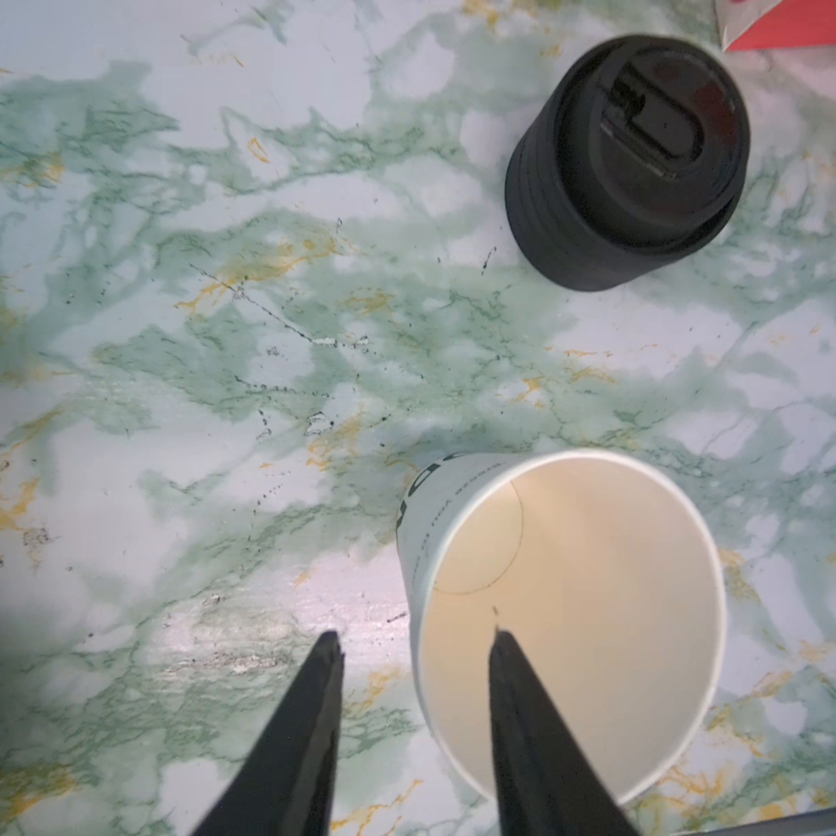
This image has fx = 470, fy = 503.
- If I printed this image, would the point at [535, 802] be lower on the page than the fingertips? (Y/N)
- Y.
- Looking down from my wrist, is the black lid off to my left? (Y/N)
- N
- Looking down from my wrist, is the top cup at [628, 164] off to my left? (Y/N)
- N
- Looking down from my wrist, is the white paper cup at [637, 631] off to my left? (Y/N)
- N
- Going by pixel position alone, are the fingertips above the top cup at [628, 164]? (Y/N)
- N.
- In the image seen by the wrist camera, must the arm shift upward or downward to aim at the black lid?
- From the wrist cam's viewpoint, getting the tool on the black lid means going up.
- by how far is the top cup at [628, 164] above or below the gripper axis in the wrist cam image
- To bring the jaws onto the top cup at [628, 164] vertically in the wrist view, the gripper should travel 3.1 in up.
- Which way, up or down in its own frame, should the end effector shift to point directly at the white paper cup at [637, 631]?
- In the tool frame, the vertical direction toward the white paper cup at [637, 631] is down.
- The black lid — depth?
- Looking through the camera, the black lid is about 7.2 in away.
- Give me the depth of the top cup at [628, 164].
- The z-distance from the camera to the top cup at [628, 164] is 7.3 in.
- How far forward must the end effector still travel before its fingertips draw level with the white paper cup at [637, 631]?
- For the fingertips to be even with the white paper cup at [637, 631], the arm must advance 1.5 in.
